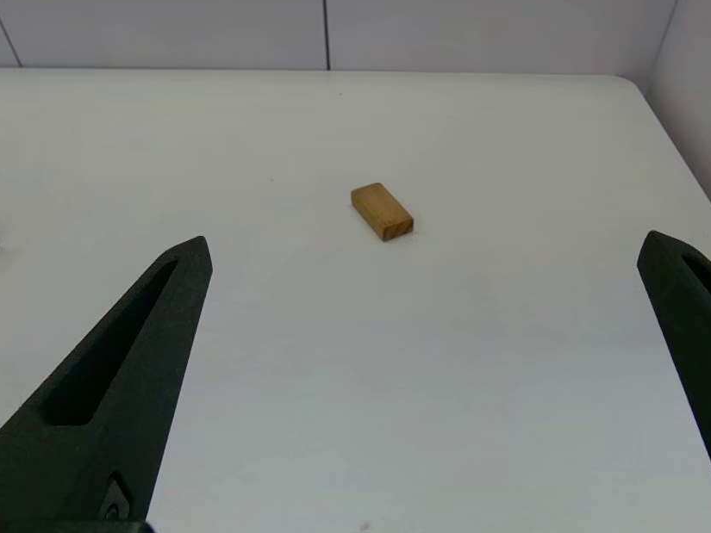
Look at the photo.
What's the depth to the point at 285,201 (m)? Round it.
The estimated depth of the point at 285,201 from the camera is 0.49 m.
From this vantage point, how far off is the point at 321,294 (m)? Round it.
The point at 321,294 lies at roughly 0.41 m from the camera.
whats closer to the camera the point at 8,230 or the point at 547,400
Comparing the point at 8,230 with the point at 547,400, the nearer to the camera is the point at 547,400.
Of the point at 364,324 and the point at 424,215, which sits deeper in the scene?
Of the point at 364,324 and the point at 424,215, the one sitting further away is the point at 424,215.
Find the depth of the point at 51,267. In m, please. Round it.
The distance from the camera to the point at 51,267 is 0.44 m.
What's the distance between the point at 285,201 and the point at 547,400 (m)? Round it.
Measured in 3D, the distance from the point at 285,201 to the point at 547,400 is 0.28 m.
